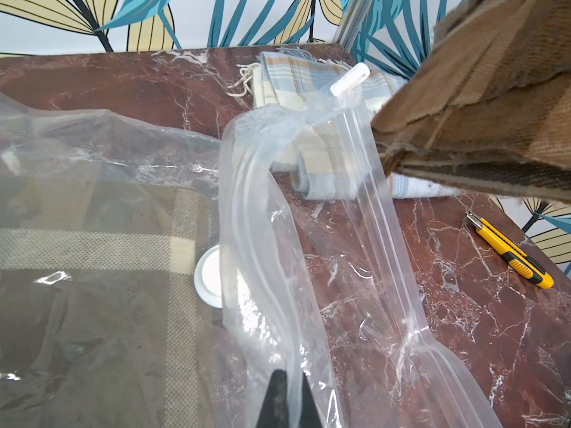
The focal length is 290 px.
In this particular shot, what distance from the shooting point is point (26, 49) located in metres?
0.388

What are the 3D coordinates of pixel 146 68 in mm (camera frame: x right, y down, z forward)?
(-204, -200, 430)

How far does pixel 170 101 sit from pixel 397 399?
44.2 cm

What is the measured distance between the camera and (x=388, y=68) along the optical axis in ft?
2.273

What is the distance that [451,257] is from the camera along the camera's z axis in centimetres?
42.8

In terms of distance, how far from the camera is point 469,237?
466 mm

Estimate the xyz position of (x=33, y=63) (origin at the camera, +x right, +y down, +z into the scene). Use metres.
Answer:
(-0.318, -0.178, 0.369)

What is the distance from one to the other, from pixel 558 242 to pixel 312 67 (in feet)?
1.830

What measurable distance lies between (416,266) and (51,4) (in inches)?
22.66

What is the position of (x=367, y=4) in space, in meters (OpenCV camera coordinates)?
(0.190, -0.454, 0.673)

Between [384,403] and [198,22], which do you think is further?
[198,22]

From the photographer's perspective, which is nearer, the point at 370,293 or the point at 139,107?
the point at 370,293

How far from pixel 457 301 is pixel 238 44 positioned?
1.872 feet

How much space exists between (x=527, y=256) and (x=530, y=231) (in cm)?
16.5

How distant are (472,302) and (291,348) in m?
0.391

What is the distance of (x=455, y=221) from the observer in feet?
1.565

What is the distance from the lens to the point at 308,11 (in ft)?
2.059

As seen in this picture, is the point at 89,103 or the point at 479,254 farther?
the point at 479,254

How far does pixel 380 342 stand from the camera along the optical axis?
31.7 cm

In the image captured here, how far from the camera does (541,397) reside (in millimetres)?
346

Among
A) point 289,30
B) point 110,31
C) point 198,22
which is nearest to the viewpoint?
point 110,31

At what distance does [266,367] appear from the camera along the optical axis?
0.329 ft

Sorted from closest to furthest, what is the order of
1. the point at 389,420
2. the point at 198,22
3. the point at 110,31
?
the point at 389,420
the point at 110,31
the point at 198,22
